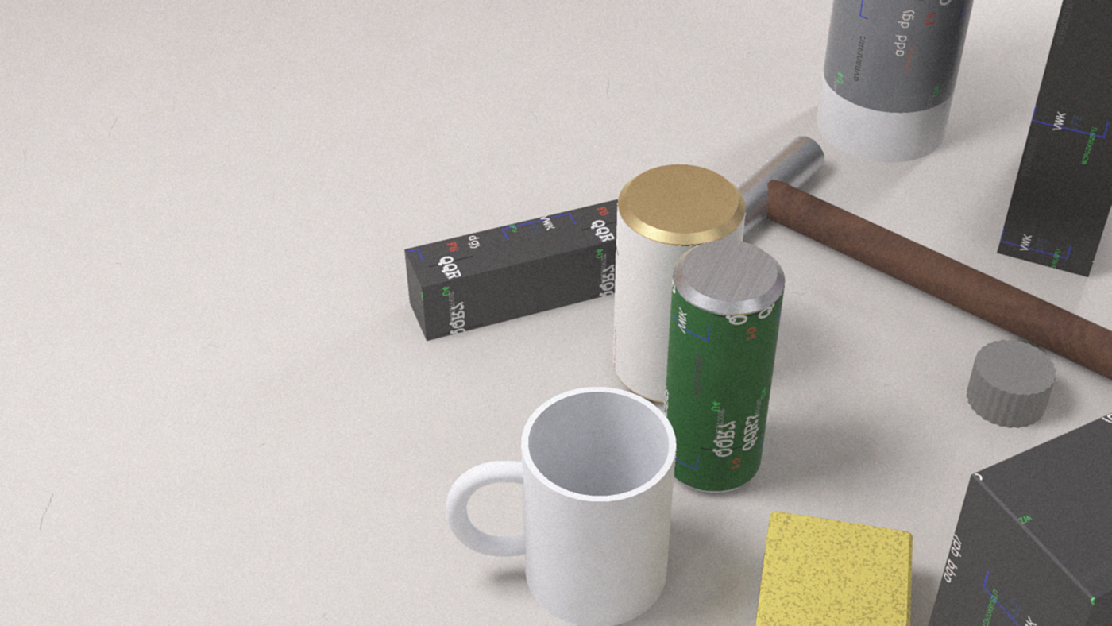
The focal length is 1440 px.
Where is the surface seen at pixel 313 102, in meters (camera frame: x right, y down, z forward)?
(-0.172, -0.150, 1.027)

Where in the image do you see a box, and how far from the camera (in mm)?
(513, 270), 831 mm

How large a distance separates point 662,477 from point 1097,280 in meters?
0.380

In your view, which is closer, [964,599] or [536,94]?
[964,599]

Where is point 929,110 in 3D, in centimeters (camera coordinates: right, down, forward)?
(24.5, -13.3, 94.7)

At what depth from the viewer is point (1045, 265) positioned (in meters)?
0.889

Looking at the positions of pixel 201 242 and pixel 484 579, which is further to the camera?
pixel 201 242

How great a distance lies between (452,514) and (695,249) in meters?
0.171

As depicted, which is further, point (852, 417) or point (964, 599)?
point (852, 417)

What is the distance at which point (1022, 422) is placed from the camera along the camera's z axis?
788mm

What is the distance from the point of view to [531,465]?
648mm

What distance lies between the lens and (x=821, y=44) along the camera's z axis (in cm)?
107.9

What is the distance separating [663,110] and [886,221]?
184mm

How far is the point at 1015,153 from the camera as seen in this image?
0.976 metres

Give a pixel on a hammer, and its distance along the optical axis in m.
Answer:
(915, 260), 0.859 m

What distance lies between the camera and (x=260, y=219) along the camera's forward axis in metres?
0.928

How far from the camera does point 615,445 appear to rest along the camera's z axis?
0.705 meters

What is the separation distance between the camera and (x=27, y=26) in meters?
1.104

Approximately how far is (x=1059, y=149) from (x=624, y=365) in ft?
0.931
